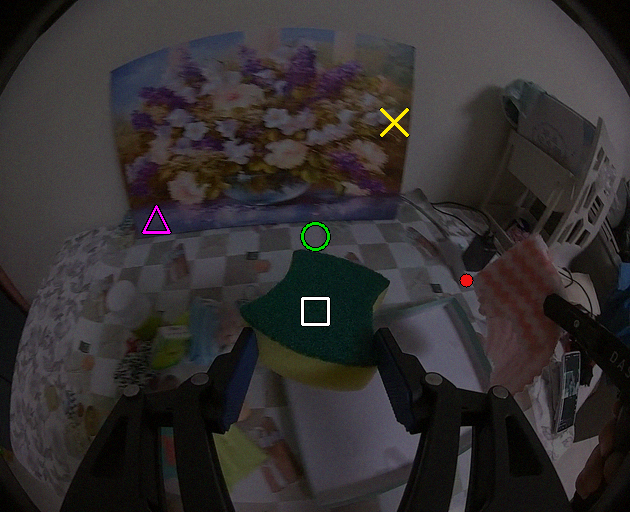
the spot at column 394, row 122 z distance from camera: 388 millimetres
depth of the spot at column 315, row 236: 468 millimetres
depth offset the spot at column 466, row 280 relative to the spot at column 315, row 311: 276 millimetres
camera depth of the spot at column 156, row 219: 435 millimetres
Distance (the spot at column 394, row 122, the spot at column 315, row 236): 283 millimetres
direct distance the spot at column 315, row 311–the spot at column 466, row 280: 403 millimetres
